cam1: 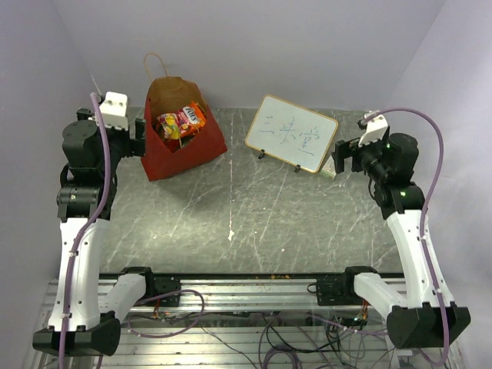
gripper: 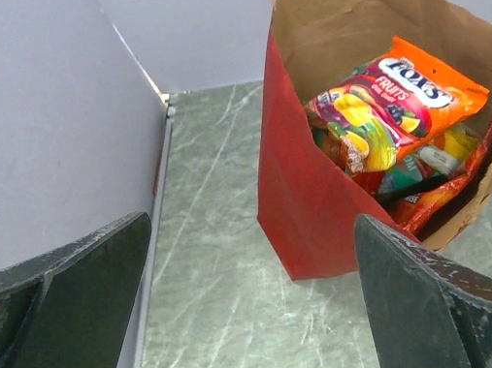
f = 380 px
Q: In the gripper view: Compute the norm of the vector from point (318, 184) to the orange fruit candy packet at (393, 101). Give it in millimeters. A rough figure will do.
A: 123 mm
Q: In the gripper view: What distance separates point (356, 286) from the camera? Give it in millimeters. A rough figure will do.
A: 484 mm
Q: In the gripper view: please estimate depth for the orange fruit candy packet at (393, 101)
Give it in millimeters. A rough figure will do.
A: 366 mm
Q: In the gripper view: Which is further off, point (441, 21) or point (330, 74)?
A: point (330, 74)
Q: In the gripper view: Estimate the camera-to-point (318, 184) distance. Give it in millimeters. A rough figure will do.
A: 327 mm
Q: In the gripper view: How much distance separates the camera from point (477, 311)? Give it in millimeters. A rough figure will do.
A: 60 mm
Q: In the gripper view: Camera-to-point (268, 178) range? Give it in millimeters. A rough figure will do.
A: 448 mm
